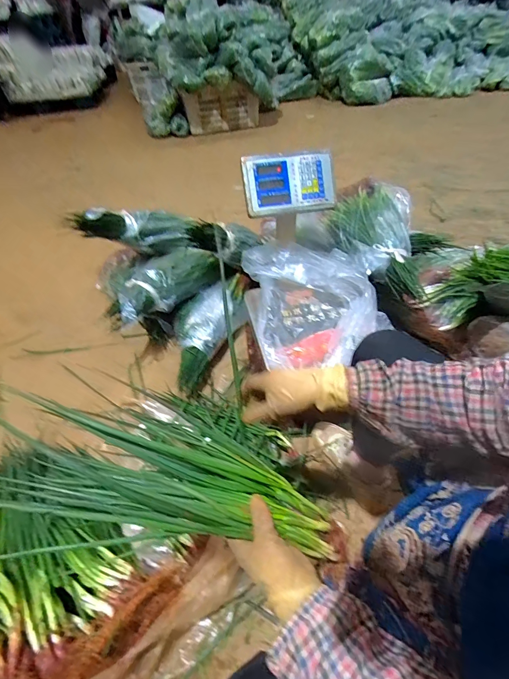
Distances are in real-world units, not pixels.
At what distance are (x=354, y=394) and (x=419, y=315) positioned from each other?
0.769 m

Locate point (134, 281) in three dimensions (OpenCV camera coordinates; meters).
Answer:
(-0.367, -0.176, 1.021)

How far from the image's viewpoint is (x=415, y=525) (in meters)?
0.447

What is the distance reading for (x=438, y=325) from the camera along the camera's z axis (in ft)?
3.330

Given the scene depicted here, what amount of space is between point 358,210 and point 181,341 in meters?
0.672

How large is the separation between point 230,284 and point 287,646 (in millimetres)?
970

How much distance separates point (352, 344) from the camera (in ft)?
2.246

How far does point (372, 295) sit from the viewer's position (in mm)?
785

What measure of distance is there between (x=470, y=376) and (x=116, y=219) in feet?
3.822

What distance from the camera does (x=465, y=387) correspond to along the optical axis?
0.341m

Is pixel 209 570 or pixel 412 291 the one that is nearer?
pixel 209 570

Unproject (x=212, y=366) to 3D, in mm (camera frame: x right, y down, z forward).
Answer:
(-128, 84, 1020)

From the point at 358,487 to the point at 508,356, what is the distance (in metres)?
0.510

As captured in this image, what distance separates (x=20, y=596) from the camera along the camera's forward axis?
0.482 metres

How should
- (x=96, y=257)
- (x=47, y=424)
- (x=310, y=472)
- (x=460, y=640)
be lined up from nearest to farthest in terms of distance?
(x=460, y=640) < (x=310, y=472) < (x=47, y=424) < (x=96, y=257)

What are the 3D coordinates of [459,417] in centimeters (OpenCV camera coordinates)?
(20.9, 7.9, 33.9)

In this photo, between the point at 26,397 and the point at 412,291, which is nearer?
the point at 412,291

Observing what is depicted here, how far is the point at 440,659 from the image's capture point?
312 millimetres

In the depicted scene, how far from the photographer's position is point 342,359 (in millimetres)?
681

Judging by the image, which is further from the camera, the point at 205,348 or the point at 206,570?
the point at 205,348

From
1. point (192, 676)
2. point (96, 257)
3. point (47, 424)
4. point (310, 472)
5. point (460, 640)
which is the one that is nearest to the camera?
point (460, 640)

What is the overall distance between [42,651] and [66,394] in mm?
705

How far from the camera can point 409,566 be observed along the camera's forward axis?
41.7cm
